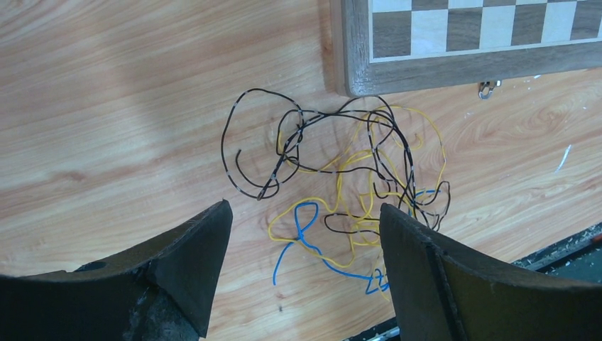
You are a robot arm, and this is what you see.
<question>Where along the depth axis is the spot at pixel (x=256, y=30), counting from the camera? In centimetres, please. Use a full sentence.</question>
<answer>From where the picture was taken, the spot at pixel (x=256, y=30) is about 22.0 cm away.</answer>
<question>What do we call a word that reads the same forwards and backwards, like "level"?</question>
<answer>A palindrome</answer>
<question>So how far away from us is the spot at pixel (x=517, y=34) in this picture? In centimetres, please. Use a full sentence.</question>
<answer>The picture puts the spot at pixel (x=517, y=34) at a depth of 24.7 cm.</answer>
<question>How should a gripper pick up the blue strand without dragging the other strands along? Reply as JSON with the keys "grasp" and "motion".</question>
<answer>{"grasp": "pinch a free stretch of the blue strand, away from where it crosses the others", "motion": "lift slowly and stop if other strands start to follow"}</answer>
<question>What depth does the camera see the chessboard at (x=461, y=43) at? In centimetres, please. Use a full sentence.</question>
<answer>Along the camera's viewing axis, the chessboard at (x=461, y=43) is 23.7 cm out.</answer>
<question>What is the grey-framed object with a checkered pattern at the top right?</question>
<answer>It is a chessboard, only partly in view.</answer>
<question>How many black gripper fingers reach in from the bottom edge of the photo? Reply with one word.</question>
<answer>Two</answer>
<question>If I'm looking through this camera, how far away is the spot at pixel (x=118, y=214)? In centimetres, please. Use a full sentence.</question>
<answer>The spot at pixel (x=118, y=214) has a depth from the camera of 23.4 cm.</answer>
